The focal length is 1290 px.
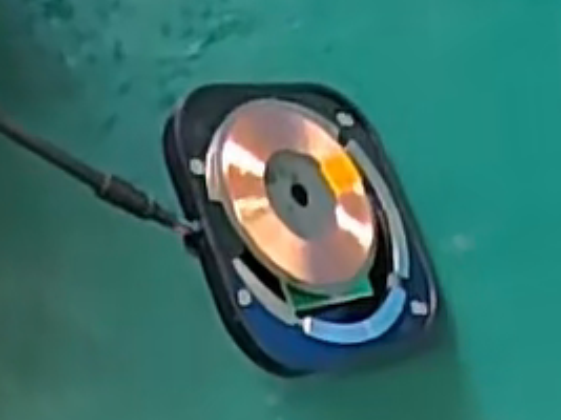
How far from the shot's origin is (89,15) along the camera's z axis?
0.295 metres

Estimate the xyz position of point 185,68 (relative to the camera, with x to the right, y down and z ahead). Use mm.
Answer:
(-21, -32, 292)

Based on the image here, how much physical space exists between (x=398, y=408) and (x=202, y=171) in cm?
7.3

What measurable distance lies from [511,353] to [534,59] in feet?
0.218

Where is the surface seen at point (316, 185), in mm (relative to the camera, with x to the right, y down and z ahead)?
(7, -5, 262)

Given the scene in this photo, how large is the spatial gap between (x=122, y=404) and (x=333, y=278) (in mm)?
56

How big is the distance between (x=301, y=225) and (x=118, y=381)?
55 mm

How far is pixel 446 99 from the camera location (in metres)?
0.288

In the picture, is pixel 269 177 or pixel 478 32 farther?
pixel 478 32

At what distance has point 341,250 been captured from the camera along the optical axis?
26.0 cm

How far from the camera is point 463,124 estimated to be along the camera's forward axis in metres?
0.286

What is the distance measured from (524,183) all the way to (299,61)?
0.188 ft

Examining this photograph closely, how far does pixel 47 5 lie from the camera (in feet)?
0.970

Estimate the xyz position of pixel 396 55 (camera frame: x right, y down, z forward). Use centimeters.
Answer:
(2.6, -3.5, 29.1)

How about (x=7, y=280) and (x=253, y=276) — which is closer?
(x=253, y=276)

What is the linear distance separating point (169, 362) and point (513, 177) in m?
0.086

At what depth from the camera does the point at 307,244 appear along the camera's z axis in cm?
25.6

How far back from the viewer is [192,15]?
0.970 ft

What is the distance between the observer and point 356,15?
0.295 metres

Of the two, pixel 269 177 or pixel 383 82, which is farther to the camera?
pixel 383 82

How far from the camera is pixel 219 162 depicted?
0.246 meters
